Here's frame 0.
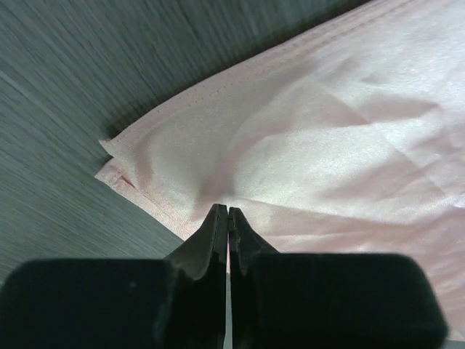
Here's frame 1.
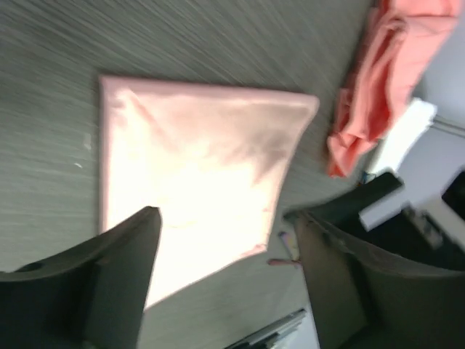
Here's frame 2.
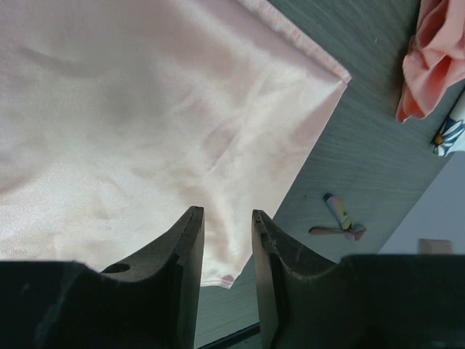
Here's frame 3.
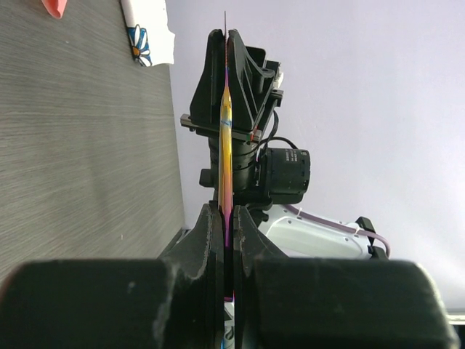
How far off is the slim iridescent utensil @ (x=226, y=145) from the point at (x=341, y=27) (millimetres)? 744 mm.
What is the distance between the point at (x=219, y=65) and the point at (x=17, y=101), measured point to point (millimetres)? 200 mm.
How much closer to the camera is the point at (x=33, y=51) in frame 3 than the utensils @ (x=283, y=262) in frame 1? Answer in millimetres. 274 mm.
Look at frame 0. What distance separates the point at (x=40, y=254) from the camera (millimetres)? 177 mm.
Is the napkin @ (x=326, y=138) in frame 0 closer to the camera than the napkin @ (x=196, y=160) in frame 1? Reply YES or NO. YES.
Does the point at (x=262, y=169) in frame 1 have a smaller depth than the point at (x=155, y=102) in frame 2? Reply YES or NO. NO.
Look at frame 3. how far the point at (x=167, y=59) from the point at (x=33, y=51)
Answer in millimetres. 388 mm.
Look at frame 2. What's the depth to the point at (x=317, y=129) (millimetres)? 281 mm.
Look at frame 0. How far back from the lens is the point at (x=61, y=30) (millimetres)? 90 mm.
